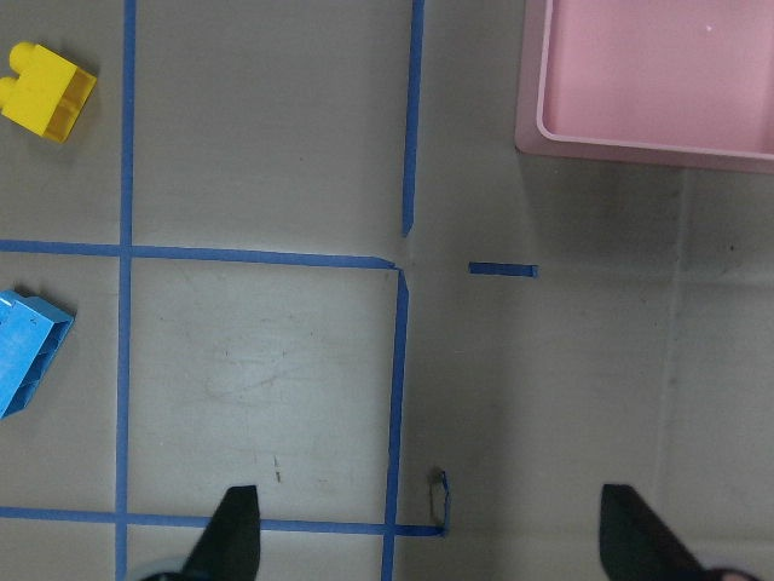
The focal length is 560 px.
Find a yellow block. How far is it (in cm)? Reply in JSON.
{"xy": [47, 91], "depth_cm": 43.8}
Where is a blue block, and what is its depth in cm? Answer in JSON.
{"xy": [28, 351], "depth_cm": 45.1}
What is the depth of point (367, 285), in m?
0.485
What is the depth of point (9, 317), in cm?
45.0
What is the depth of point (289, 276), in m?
0.483
